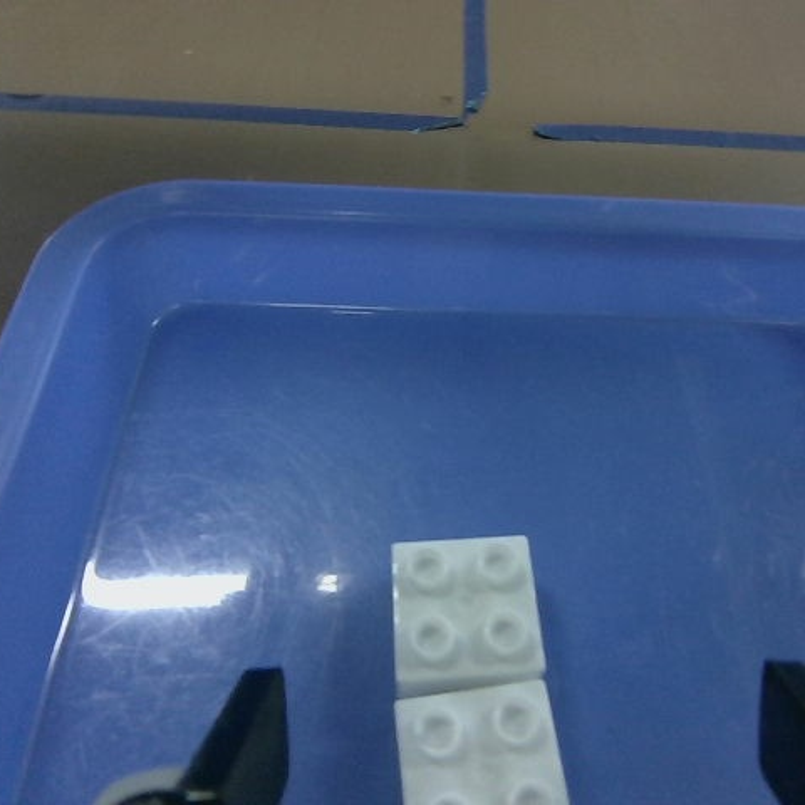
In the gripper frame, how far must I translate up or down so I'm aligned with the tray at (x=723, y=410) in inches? up: 2.0 inches
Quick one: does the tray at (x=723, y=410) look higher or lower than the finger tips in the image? higher
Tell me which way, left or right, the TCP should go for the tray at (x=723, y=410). right
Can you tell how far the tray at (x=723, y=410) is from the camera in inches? around 9.1 inches
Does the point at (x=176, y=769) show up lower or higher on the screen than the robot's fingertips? lower
